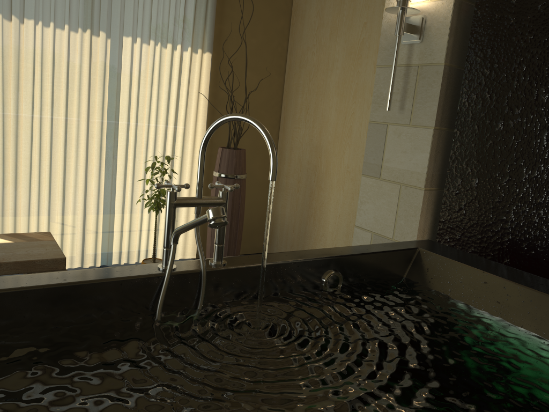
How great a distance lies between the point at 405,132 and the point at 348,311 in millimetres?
1323

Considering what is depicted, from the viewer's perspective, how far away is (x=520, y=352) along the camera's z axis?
1.32 meters

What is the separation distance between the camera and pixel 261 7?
3757 millimetres

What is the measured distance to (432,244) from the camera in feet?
6.55

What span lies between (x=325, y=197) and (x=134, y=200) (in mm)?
1410

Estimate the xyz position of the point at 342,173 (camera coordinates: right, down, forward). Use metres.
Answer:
(0.49, -0.18, 3.41)

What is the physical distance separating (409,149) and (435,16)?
2.17 ft

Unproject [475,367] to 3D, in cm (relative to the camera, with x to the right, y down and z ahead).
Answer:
(51, 43, 121)

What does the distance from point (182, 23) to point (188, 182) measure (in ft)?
3.81

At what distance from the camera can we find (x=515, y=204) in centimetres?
203

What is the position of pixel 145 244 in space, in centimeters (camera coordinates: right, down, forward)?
(-97, 34, 359)

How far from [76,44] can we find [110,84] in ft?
1.05

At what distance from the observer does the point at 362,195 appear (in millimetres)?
2785

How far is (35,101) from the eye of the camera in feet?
9.81

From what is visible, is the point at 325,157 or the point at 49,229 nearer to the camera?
the point at 49,229

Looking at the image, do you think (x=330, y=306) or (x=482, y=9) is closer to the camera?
(x=330, y=306)

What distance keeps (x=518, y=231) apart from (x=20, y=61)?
290 centimetres

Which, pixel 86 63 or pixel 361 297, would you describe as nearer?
pixel 361 297

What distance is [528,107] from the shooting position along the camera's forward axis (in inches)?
78.1

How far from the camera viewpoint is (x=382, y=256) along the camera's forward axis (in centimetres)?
180

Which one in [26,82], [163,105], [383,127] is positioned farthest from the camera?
[163,105]

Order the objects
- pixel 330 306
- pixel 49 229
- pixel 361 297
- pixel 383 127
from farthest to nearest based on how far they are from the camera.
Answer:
pixel 49 229 > pixel 383 127 > pixel 361 297 > pixel 330 306

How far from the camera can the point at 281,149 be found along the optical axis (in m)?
4.05
